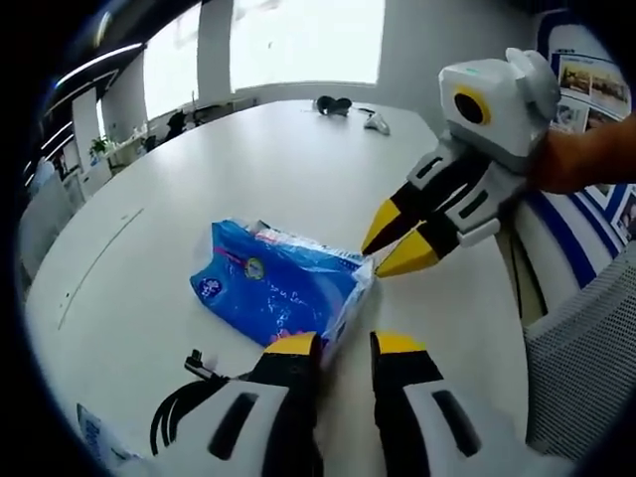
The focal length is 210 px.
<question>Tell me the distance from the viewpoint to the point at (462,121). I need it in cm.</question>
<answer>10.7</answer>
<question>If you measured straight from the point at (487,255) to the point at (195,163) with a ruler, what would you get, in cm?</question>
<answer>58.1</answer>
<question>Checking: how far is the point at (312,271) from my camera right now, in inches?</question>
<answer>5.7</answer>
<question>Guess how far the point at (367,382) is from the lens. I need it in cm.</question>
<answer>11.7</answer>
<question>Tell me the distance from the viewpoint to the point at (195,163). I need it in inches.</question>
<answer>15.0</answer>
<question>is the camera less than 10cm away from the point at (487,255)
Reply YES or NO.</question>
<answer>NO</answer>
